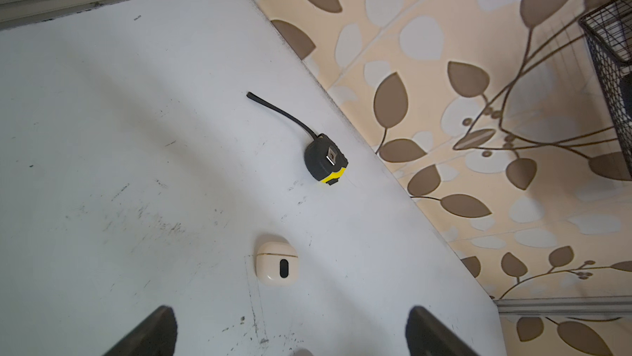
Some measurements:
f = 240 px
sideways move needed to align with the closed cream case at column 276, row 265? A rough figure will do.
Answer: 17 mm left or so.
Tell me whether the jaws would still fall short of the closed cream case once pushed 300 mm along their axis. Reply YES or NO.
Answer: NO
